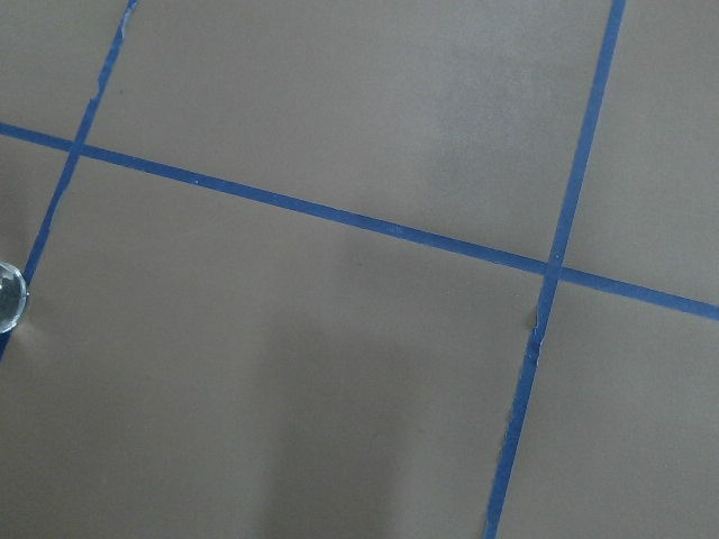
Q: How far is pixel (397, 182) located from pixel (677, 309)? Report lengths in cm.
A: 22.6
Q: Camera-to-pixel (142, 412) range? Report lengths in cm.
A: 39.9
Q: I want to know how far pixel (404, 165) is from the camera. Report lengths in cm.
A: 41.2
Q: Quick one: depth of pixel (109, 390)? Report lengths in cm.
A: 40.4
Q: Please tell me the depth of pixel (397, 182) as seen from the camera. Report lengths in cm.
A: 41.0
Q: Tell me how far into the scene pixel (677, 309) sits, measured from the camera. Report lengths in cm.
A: 37.5
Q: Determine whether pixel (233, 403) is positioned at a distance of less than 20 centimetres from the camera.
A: no
